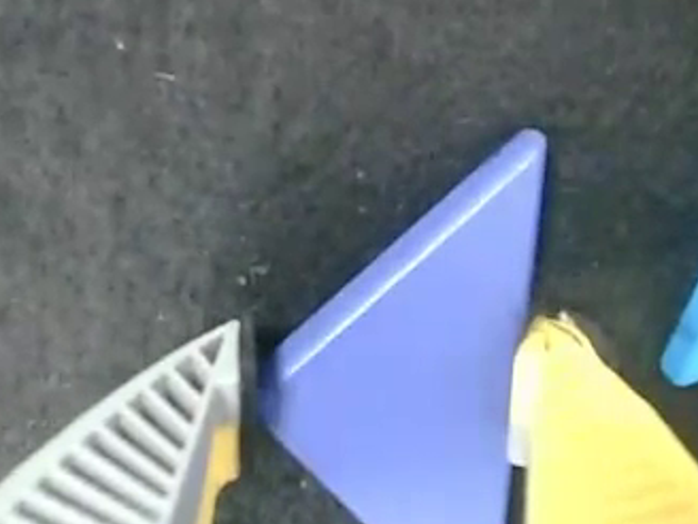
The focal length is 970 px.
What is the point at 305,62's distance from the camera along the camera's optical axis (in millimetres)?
114

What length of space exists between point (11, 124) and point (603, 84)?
0.233 feet

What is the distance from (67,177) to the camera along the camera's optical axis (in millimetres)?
117

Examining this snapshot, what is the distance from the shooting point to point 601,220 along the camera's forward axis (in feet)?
0.39

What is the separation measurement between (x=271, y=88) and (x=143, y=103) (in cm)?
1.6

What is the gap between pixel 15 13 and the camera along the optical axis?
0.369ft

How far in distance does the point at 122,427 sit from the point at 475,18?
6.1 cm

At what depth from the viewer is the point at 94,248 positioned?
0.391 feet

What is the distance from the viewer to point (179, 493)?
9.5cm

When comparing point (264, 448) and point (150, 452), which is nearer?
point (150, 452)

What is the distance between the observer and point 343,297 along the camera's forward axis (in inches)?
4.61

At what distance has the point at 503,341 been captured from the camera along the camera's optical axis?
11.3 centimetres

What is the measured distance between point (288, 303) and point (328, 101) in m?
0.03

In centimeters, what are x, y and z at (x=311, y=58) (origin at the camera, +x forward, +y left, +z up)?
(11.4, 0.4, 2.4)

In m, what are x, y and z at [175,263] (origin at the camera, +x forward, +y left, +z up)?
(0.119, 0.021, 0.000)

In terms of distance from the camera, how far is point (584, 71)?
0.374 ft

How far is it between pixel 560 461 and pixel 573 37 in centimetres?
4.8

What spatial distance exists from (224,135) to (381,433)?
0.04 m

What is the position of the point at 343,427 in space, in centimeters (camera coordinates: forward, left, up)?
(11.6, 0.1, -1.9)
